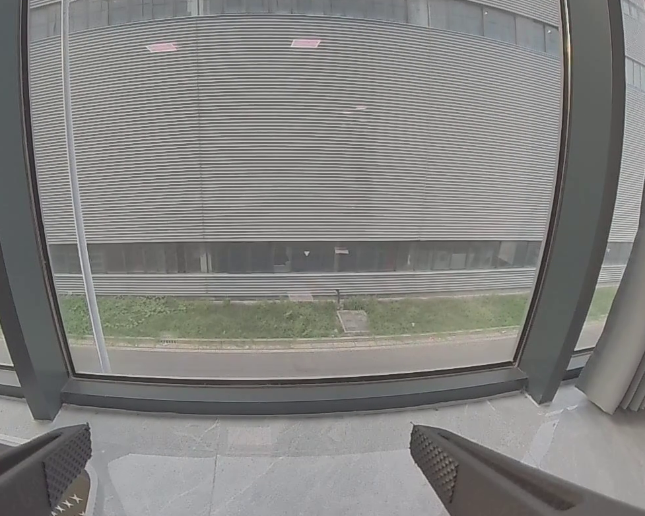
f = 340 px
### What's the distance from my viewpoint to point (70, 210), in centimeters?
~68.9 cm

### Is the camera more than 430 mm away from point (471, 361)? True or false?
true

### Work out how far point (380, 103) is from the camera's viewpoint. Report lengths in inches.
~30.4 in

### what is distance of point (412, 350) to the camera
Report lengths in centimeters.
~101.6 cm

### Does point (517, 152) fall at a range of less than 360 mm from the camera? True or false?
false

